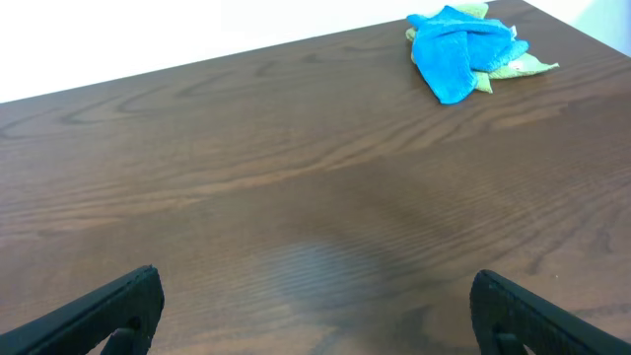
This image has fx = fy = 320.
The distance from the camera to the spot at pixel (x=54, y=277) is 33.5 cm.
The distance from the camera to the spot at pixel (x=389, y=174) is 37.9 cm.
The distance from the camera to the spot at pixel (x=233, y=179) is 39.9 cm.
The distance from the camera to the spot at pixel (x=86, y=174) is 43.4 cm.
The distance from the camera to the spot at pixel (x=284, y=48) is 60.7 cm.
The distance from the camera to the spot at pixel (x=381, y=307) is 28.2 cm.
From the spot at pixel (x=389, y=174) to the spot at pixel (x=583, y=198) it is 19.9 cm.
